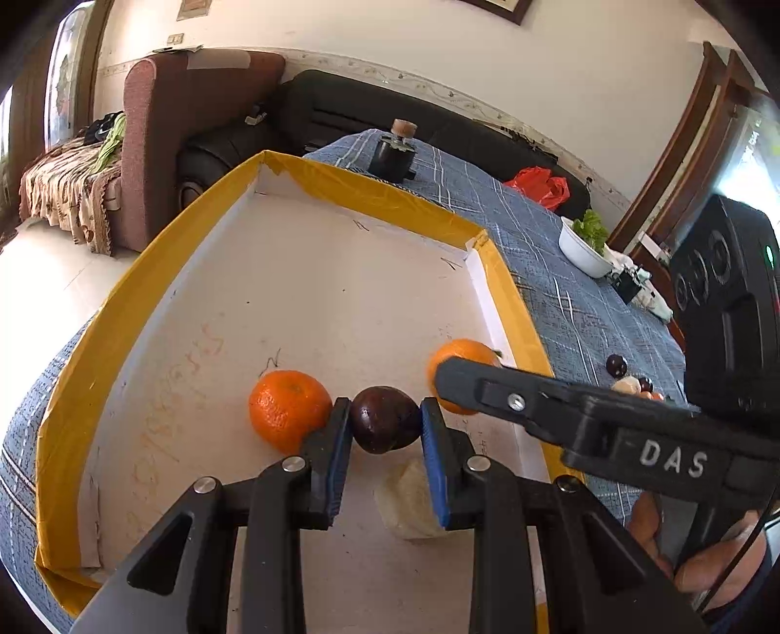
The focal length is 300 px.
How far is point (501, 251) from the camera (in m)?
0.361
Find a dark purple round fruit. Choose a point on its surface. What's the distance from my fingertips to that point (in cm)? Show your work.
Where the fingertips would meet: pixel (388, 406), depth ≈ 13.1 cm
Dark purple round fruit: pixel (385, 429), depth ≈ 10.6 cm
Ahead = object depth - fingertip depth = 10.6 - 13.1 = -2.5 cm
Right of the fingertips ≈ -0.1 cm
Down from the fingertips ≈ 0.2 cm
Distance = √(ahead² + right² + down²) = √((-2.5)² + (-0.1)² + 0.2²) = 2.5 cm
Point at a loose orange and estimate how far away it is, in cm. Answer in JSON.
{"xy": [289, 408], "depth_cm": 10.2}
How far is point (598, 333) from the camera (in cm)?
32.3
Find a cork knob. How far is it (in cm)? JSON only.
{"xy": [404, 128], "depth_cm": 36.2}
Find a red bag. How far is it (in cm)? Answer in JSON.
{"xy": [539, 188], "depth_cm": 100.7}
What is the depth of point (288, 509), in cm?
6.1
